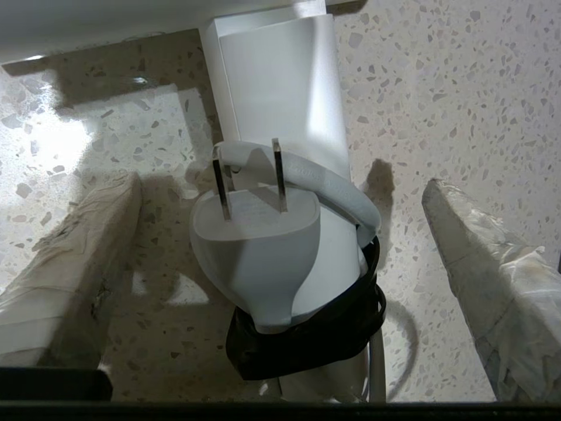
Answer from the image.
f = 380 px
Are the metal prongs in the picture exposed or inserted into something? The metal prongs are exposed and are not inserted into anything.
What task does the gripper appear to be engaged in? Picking up a power plug.
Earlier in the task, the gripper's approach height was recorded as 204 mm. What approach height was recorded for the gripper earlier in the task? The recorded approach height was 204 mm.
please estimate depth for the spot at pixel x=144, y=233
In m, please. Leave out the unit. 0.130
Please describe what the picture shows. A white two-pronged power plug with its cable and a black strap lies against a white object on a speckled surface, between two gripper fingers wrapped in a translucent, wrinkled material.
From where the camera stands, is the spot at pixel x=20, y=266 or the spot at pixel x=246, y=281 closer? spot at pixel x=246, y=281
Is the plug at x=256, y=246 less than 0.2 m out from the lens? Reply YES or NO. YES.
